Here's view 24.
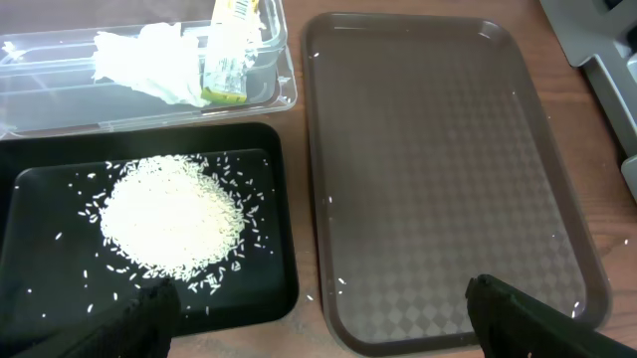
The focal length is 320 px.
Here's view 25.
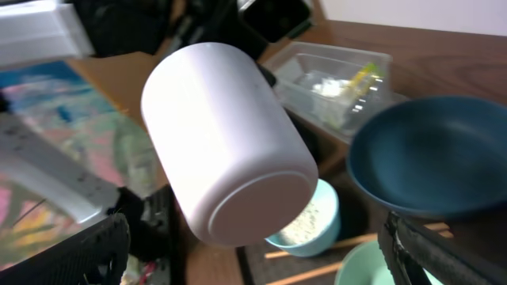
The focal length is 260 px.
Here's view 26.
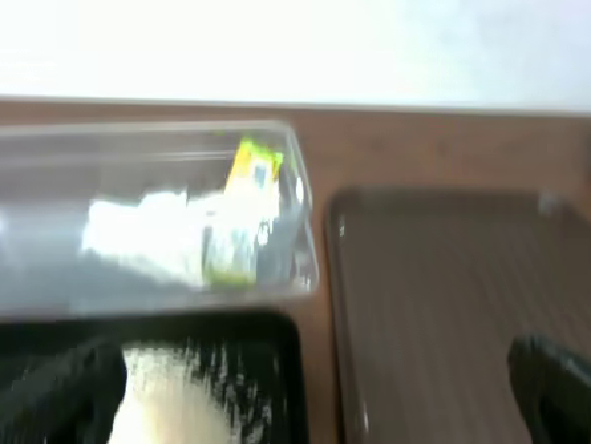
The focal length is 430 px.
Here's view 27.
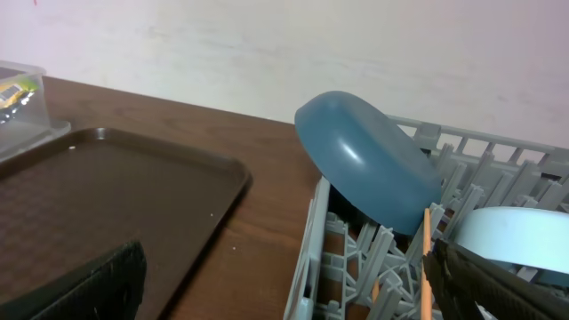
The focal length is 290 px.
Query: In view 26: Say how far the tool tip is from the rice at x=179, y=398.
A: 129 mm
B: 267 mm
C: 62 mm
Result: B
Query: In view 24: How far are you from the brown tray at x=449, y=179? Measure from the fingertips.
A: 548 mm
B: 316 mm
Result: B
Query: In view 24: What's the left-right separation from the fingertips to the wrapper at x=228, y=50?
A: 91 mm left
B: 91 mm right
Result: A
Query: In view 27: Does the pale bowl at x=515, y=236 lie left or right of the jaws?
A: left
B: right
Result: B
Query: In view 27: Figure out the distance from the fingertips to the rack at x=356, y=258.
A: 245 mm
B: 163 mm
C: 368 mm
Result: A
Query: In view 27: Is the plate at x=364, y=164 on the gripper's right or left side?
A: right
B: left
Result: A
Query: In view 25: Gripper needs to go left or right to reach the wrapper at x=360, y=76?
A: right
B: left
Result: A
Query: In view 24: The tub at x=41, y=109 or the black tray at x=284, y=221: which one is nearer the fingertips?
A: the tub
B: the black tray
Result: B
